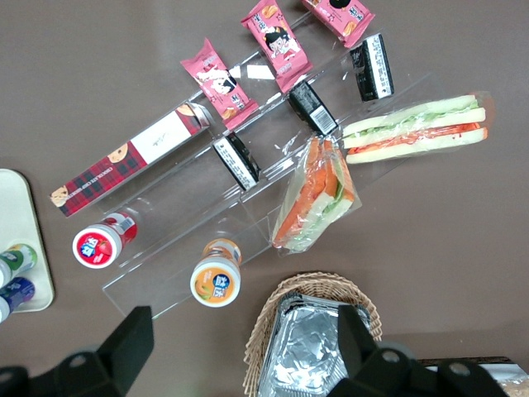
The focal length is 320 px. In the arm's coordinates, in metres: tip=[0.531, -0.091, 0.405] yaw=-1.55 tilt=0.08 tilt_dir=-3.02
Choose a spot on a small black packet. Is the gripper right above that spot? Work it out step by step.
Small black packet: at (303, 99)
Going straight down, the gripper lands at: (261, 181)
Offset right in the picture ≈ 0.059 m
Offset up in the picture ≈ 0.125 m
Picture right, in the arm's axes = (cos(yaw), sin(yaw)) = (cos(-1.55), sin(-1.55)) = (0.021, -1.000)
Picture up, in the arm's axes = (-sin(yaw), cos(yaw)) = (1.000, 0.021)
Move = offset right * picture right + offset up * picture up = 0.059 * (0.021, -1.000) + 0.125 * (1.000, 0.021) = (0.126, -0.056) m
New position = tip + move = (0.531, -0.091) + (0.126, -0.056) = (0.657, -0.147) m
Length of the move = sqrt(0.126^2 + (-0.056)^2) = 0.138 m
Lined up (within 0.02 m)? 0.138 >= 0.02, so no
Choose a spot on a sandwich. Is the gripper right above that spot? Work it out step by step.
Sandwich: at (447, 123)
Going straight down, the gripper lands at: (261, 181)
Offset right in the picture ≈ 0.194 m
Offset up in the picture ≈ 0.090 m
Picture right, in the arm's axes = (cos(yaw), sin(yaw)) = (cos(-1.55), sin(-1.55)) = (0.021, -1.000)
Picture up, in the arm's axes = (-sin(yaw), cos(yaw)) = (1.000, 0.021)
Move = offset right * picture right + offset up * picture up = 0.194 * (0.021, -1.000) + 0.090 * (1.000, 0.021) = (0.094, -0.192) m
New position = tip + move = (0.531, -0.091) + (0.094, -0.192) = (0.625, -0.283) m
Length of the move = sqrt(0.094^2 + (-0.192)^2) = 0.214 m
Lined up (within 0.02 m)? 0.214 >= 0.02, so no
